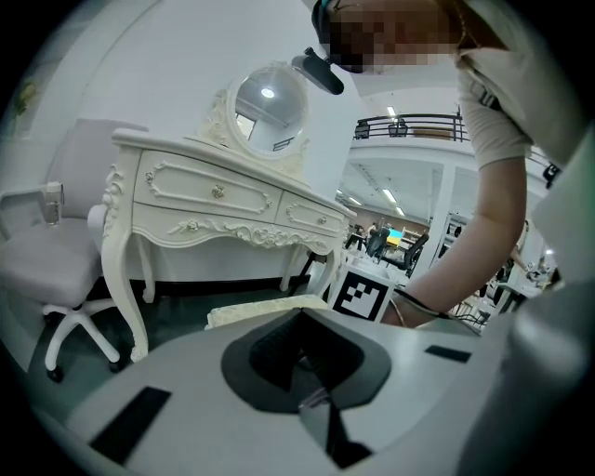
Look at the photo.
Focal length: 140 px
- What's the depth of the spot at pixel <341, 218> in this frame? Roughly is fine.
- 66 centimetres.
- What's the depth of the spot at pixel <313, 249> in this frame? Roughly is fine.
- 63 centimetres.
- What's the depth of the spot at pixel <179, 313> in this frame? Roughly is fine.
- 59 centimetres.
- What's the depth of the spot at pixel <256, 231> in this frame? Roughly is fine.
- 44 centimetres.
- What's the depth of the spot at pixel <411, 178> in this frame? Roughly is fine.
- 281 centimetres.
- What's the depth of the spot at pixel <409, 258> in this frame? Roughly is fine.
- 172 centimetres.
